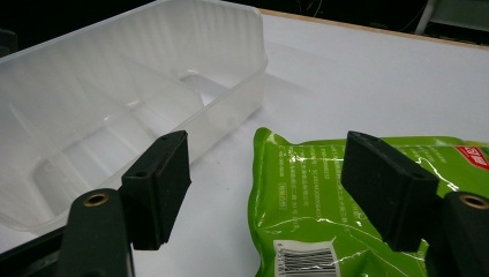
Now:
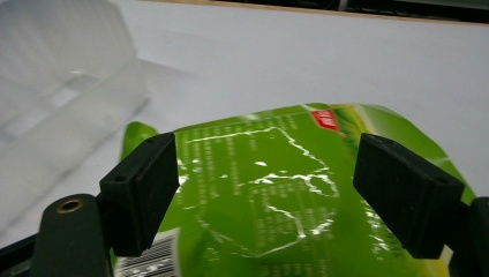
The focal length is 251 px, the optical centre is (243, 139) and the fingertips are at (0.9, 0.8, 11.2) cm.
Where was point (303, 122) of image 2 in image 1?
[452, 157]
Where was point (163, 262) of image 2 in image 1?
[327, 265]
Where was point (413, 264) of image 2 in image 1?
out of view
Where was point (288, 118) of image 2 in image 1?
[432, 149]
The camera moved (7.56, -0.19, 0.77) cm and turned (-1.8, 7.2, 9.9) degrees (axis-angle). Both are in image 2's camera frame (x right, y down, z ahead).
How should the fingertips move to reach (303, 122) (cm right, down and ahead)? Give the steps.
Match in image 1: (452, 157)
Lens distortion: small
Without the rotation = (452, 157) rotated by (1.8, -7.2, -9.9) degrees = (403, 117)
Parallax in x = 403 − 303 = 100 px
Pixels from centre = 403 − 243 = 160 px
Depth = (focal length × move right − pixels from centre × move ahead) / parallax = (251 × 7.56 − 160 × 0.77) / 100 = (1897.56 − 123.2) / 100 = 1774.36 / 100 = 17.7 cm
Right of the camera = (x − centre x) × depth / focal length = (303 − 243) × 17.7 / 251 = 4.2 cm
Down from the camera = (y − centre y) × depth / focal length = (122 − 139) × 17.7 / 251 = -1.2 cm
From the fingertips = (right, down, depth) − fingertips = (4.2, -1.2, 17.7) − (0.9, 0.8, 11.2) = (3.3, -2.0, 6.5) cm
Between the fingers? no
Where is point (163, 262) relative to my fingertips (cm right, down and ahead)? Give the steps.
Match in image 1: (327, 265)
Lens distortion: small
Without the rotation = (327, 265) rotated by (1.8, -7.2, -9.9) degrees = (311, 238)
Parallax in x = 311 − 163 = 148 px
Pixels from centre = 311 − 243 = 68 px
Depth = (focal length × move right − pixels from centre × move ahead) / parallax = (251 × 7.56 − 68 × 0.77) / 148 = (1897.56 − 52.36) / 148 = 1845.2 / 148 = 12.5 cm
Right of the camera = (x − centre x) × depth / focal length = (163 − 243) × 12.5 / 251 = -4.0 cm
Down from the camera = (y − centre y) × depth / focal length = (262 − 139) × 12.5 / 251 = 6.1 cm
From the fingertips = (right, down, depth) − fingertips = (-4.0, 6.1, 12.5) − (0.9, 0.8, 11.2) = (-4.9, 5.3, 1.3) cm
Between the fingers? no
